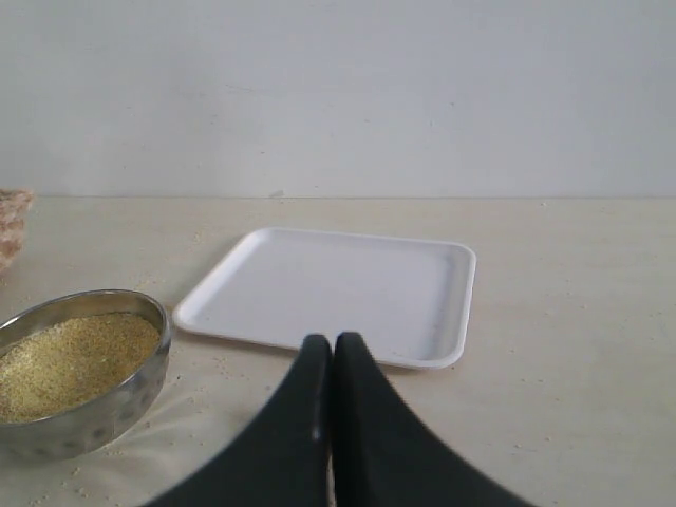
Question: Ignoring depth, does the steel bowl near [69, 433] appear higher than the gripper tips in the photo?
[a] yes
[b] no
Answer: [b] no

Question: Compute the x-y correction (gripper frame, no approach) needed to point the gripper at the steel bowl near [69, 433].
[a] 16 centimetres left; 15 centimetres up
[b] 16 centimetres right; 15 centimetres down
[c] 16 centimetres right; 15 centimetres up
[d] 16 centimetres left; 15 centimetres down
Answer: [d] 16 centimetres left; 15 centimetres down

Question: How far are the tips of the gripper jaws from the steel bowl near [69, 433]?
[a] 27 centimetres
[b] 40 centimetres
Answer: [a] 27 centimetres

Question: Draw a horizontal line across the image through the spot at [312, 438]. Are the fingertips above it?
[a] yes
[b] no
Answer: [a] yes

